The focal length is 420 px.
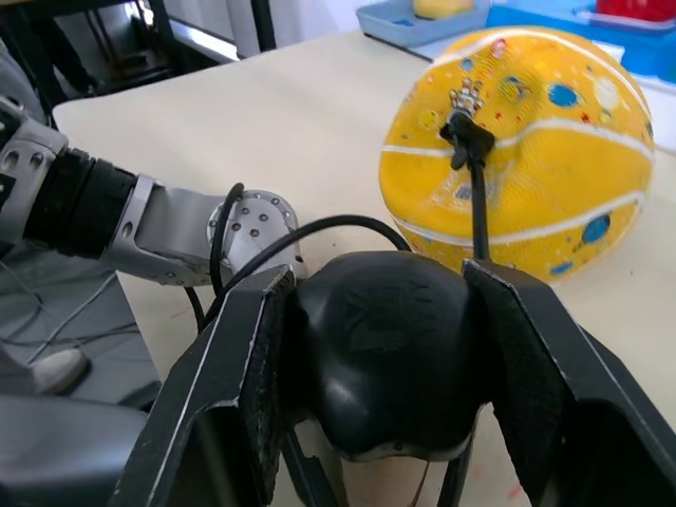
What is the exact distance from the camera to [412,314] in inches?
3.06

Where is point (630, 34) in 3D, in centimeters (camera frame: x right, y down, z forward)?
(31.3, -23.4, 43.9)

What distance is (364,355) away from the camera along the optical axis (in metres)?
0.074

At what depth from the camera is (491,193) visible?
0.237 metres

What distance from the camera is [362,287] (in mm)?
83

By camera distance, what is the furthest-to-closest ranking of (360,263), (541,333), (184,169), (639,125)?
1. (184,169)
2. (639,125)
3. (360,263)
4. (541,333)

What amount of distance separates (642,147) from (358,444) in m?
0.243

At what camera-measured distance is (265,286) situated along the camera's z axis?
0.079 m

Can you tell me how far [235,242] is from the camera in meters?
0.251

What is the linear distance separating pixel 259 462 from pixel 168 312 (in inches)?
11.50

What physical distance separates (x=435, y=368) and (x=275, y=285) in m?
0.034

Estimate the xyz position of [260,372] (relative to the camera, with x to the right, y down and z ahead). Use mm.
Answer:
(-13, 19, 66)

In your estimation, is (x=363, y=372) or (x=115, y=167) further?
(x=115, y=167)

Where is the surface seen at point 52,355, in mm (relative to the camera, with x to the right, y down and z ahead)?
(-780, 282, 1116)

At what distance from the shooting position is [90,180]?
233 mm

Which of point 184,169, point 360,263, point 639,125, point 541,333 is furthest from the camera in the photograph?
point 184,169

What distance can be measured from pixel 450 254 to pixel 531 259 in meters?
0.048

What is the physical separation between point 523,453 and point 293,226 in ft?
0.686

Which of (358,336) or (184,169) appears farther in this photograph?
(184,169)

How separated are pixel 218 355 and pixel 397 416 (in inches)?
1.24

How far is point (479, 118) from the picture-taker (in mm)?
271

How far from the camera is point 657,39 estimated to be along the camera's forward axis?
0.425 metres

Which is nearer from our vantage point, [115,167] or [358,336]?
[358,336]
